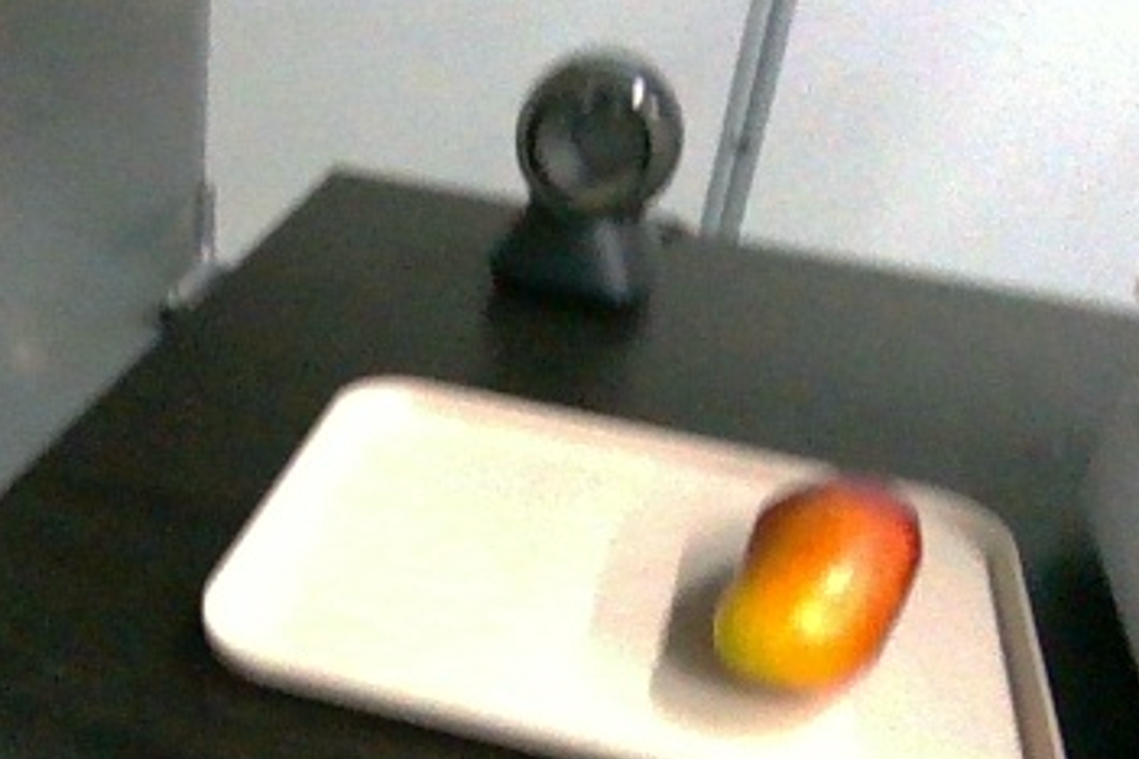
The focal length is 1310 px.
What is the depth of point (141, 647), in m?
0.47
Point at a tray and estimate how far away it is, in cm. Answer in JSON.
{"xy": [459, 553], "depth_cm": 53.1}
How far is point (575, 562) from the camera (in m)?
0.53
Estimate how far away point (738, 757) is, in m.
0.45
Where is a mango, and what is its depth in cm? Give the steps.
Location: (819, 588)
Opposite edges: (743, 552), (894, 627)
Apparent size = √((894 − 743)² + (627 − 552)²) = 169 px
Physical size ≈ 5.8 cm
Distance from the camera = focal length × physical size ÷ apparent size = 1310 × 5.8 ÷ 169 = 45.0 cm
